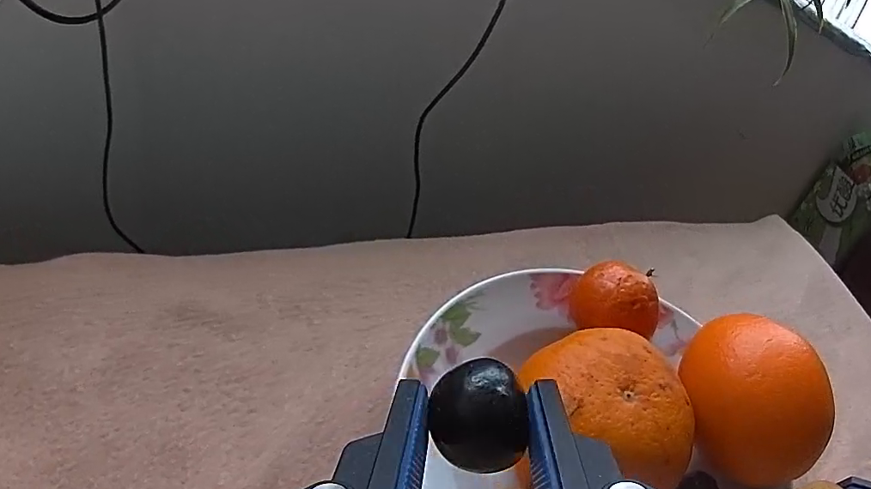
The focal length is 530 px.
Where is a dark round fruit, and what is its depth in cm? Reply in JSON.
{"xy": [480, 415], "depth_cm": 11.1}
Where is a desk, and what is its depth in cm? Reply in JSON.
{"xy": [59, 394], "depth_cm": 15.7}
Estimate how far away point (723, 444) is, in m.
0.177
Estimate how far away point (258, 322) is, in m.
0.216
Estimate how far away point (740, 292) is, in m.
0.339
